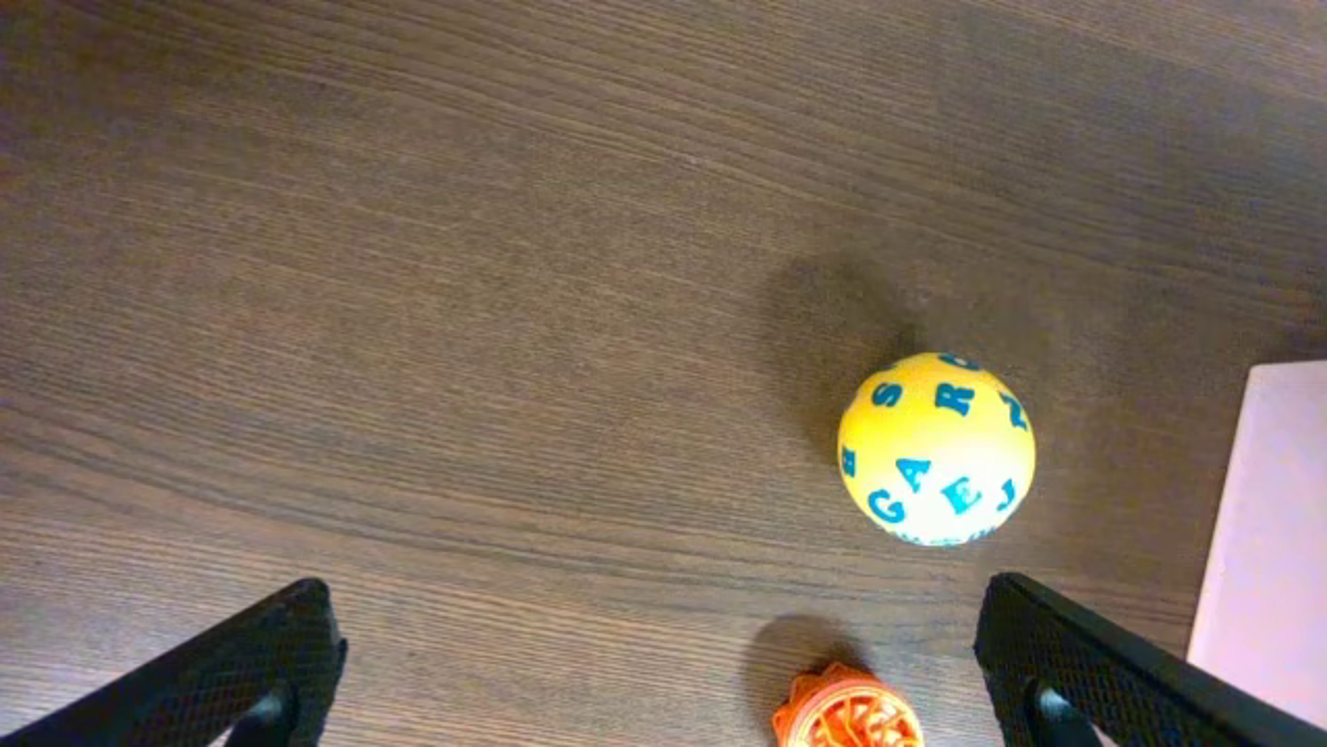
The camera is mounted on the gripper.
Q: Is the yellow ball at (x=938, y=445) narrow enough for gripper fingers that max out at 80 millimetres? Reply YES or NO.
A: YES.
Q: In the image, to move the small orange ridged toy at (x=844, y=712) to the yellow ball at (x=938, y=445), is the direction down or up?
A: Up.
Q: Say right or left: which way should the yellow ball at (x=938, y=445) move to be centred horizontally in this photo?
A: Left.
